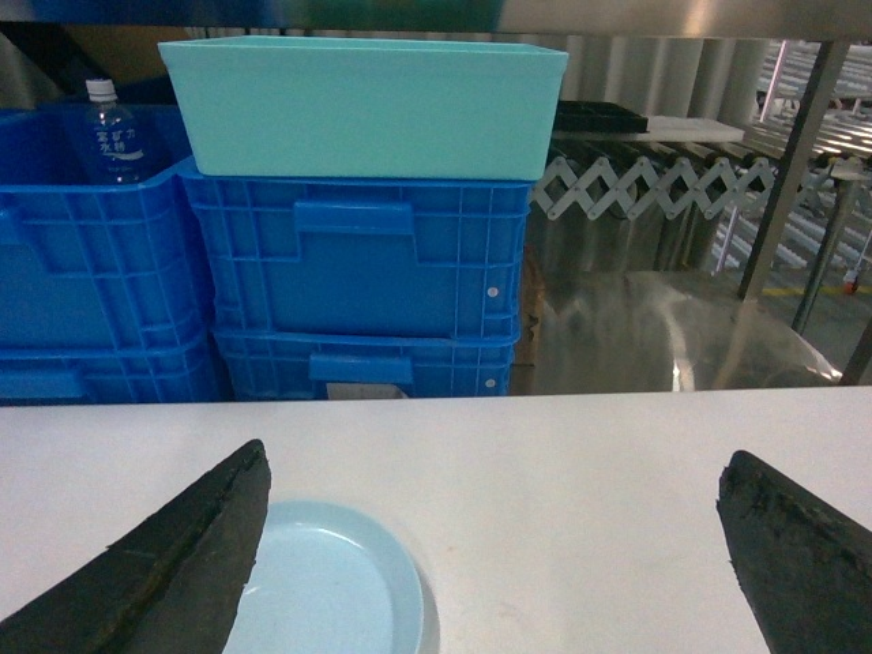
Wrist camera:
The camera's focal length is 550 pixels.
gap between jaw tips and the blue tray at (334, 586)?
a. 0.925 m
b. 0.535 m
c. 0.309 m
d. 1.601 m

c. 0.309 m

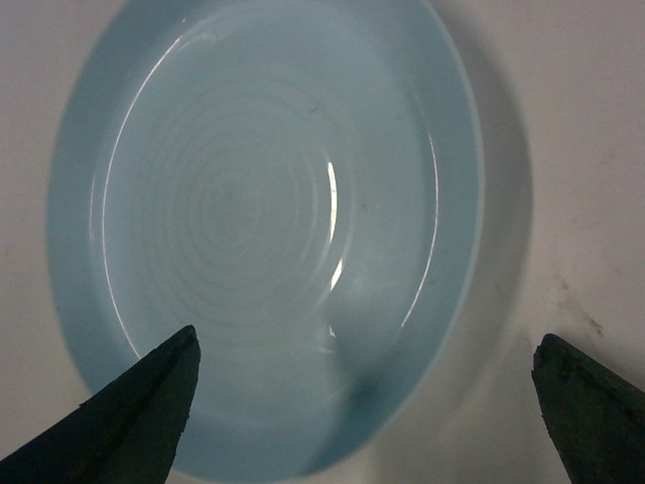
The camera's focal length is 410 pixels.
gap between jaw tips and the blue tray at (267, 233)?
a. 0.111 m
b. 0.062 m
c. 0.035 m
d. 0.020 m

b. 0.062 m

